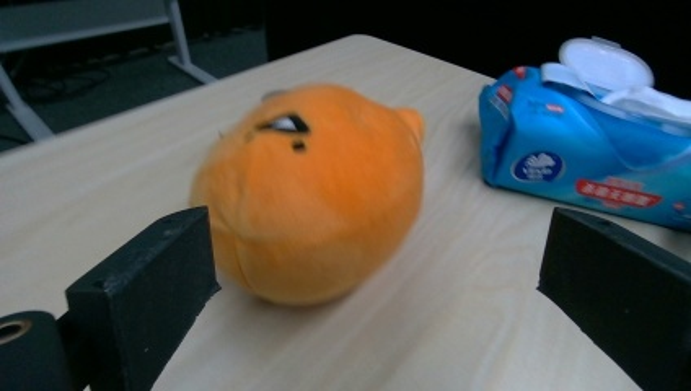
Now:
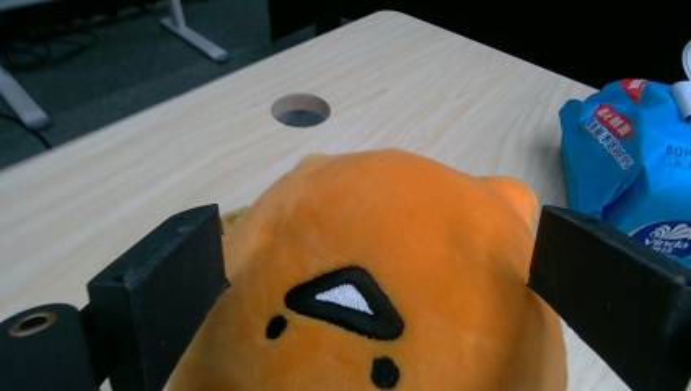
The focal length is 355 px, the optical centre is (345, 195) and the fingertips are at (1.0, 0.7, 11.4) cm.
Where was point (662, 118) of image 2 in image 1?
[529, 84]
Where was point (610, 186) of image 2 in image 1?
[496, 132]
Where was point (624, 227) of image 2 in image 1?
[507, 160]
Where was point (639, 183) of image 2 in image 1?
[512, 126]
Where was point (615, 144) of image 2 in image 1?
[504, 107]
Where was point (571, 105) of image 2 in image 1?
[485, 89]
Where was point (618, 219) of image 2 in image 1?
[504, 155]
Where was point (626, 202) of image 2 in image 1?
[508, 142]
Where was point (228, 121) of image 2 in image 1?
[227, 104]
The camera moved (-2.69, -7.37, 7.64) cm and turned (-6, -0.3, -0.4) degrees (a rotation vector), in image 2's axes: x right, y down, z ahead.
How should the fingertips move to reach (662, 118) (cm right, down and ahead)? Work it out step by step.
Same point in image 1: (529, 84)
Lens distortion: small
Corrected for the turn = (529, 84) rotated by (6, 0.3, 0.4) degrees = (540, 43)
Shift in x = 540 - 662 = -122 px
Pixels from centre = 540 - 345 = 195 px
Depth = (focal length * move right - pixels from centre * move ahead) / shift = (355 * (-2.69) - 195 * 7.64) / (-122) = (-954.95 - 1489.8) / (-122) = -2444.75 / (-122) = 20.0 cm
Right of the camera ≈ 18.1 cm
Down from the camera ≈ -4.4 cm
From the fingertips = (right, down, depth) - fingertips = (18.1, -4.4, 20.0) - (1.0, 0.7, 11.4) = (17.1, -5.1, 8.6) cm
Between the fingers? no
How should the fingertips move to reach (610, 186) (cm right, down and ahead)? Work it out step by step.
Same point in image 1: (496, 132)
Lens distortion: small
Corrected for the turn = (496, 132) rotated by (6, 0.3, 0.4) degrees = (503, 94)
Shift in x = 503 - 610 = -107 px
Pixels from centre = 503 - 345 = 158 px
Depth = (focal length * move right - pixels from centre * move ahead) / shift = (355 * (-2.69) - 158 * 7.64) / (-107) = (-954.95 - 1207.12) / (-107) = -2162.07 / (-107) = 20.2 cm
Right of the camera = (x - centre x) * depth / focal length = (610 - 345) * 20.2 / 355 = 15.1 cm
Down from the camera = (y - centre y) * depth / focal length = (186 - 195) * 20.2 / 355 = -0.5 cm
From the fingertips = (right, down, depth) - fingertips = (15.1, -0.5, 20.2) - (1.0, 0.7, 11.4) = (14.1, -1.2, 8.8) cm
Between the fingers? no
